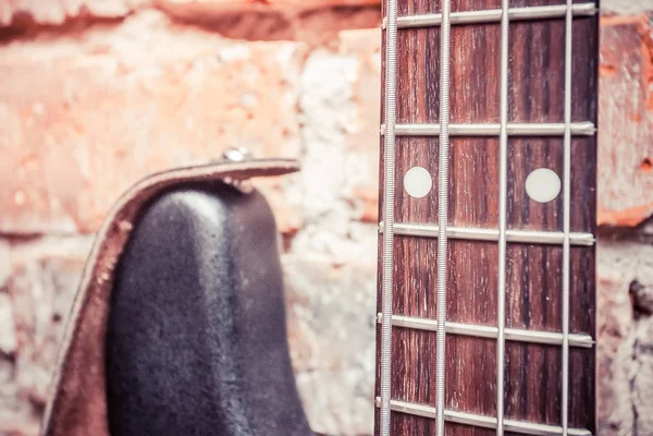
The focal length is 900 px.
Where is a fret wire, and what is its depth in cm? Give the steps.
Location: (490, 330)
Edges: (377, 319), (592, 343)
Span in the image = √((592 − 377)² + (343 − 319)²) = 216 px
True span ≈ 6.0 cm
Depth = focal length × true span / span in the image = 900 × 6.0 / 216 = 25.0 cm
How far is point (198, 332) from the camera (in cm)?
26.5
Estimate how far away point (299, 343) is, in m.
0.341
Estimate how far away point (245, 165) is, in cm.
26.7
